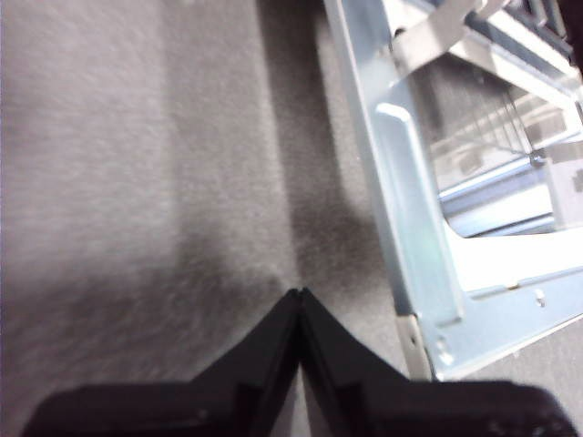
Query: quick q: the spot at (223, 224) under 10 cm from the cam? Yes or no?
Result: No.
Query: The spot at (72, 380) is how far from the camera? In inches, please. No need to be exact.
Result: 4 in.
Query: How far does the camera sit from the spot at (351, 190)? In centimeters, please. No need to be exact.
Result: 20 cm.
